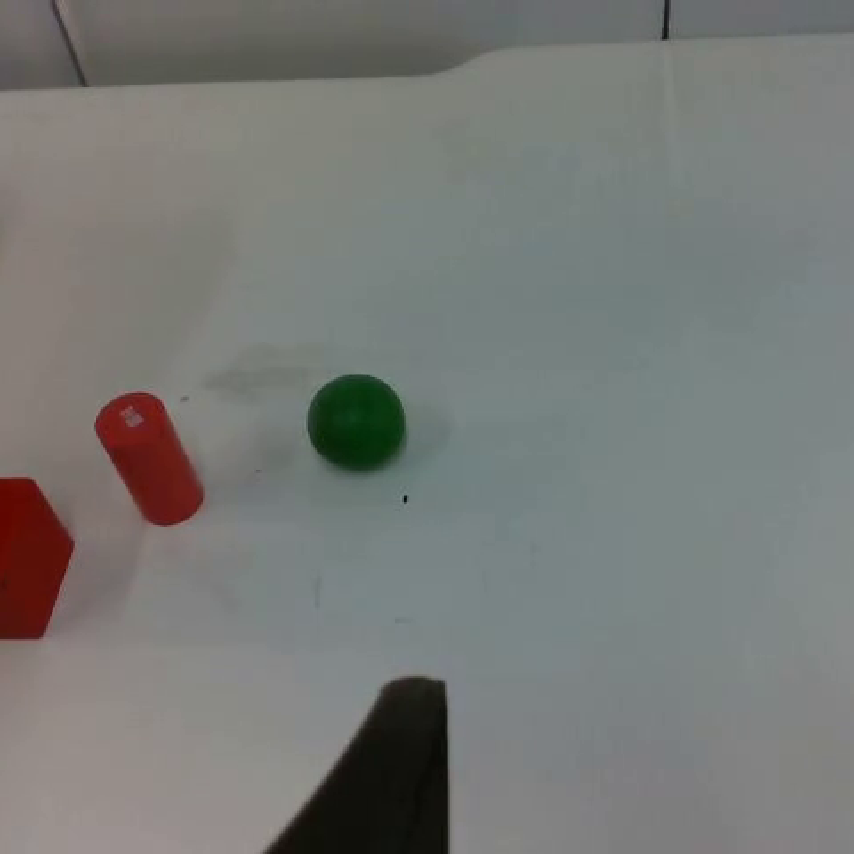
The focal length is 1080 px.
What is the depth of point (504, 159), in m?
0.659
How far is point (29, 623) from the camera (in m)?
0.444
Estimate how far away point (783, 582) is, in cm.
45.0
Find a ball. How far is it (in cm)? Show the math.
Pixel: (358, 410)
Edges: (308, 423), (404, 423)
Span in the image = 404 - 308 = 96 px
True span ~ 4.3 cm
Depth = focal length * true span / span in the image = 1080 * 4.3 / 96 = 48.4 cm
